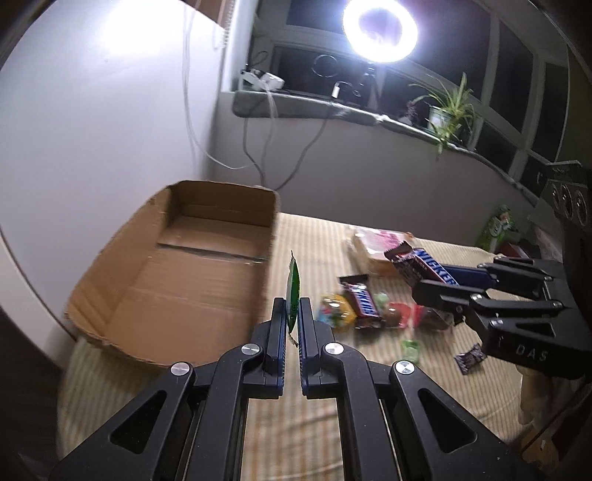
Find the distance between the loose green candy at (411,348) and the camera.
=> The depth of the loose green candy at (411,348) is 21.6 cm.
What depth would a depth sensor at the camera report for the spot at pixel (416,329)?
=> The distance from the camera to the spot at pixel (416,329) is 23.9 cm.
Need the closer of the spot at pixel (202,258) and the striped tabletop at (318,237) to the camera.
=> Between the spot at pixel (202,258) and the striped tabletop at (318,237), the lens is nearest to the spot at pixel (202,258).
what depth is the thin green candy packet at (293,285) at
=> In this image, the depth of the thin green candy packet at (293,285) is roughly 11.5 cm.
distance the thin green candy packet at (293,285) and the spot at pixel (143,208)
=> Measured point to point, the thin green candy packet at (293,285) and the spot at pixel (143,208) are 23.7 cm apart.
